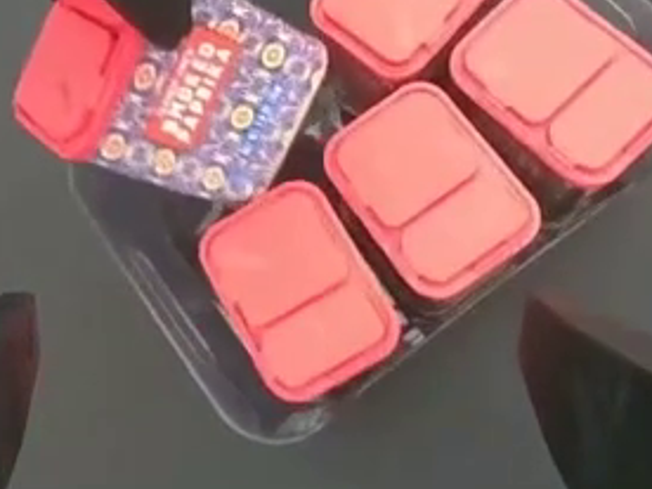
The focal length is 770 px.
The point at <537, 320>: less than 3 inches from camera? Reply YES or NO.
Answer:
NO
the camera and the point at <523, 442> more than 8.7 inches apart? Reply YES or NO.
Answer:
YES
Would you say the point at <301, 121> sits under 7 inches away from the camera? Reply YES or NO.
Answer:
NO
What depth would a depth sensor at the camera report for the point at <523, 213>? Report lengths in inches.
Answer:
9.8
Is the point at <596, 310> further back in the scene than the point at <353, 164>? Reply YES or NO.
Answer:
YES
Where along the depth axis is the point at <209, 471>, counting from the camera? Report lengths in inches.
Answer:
13.0
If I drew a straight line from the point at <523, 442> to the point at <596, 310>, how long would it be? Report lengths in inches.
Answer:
2.4
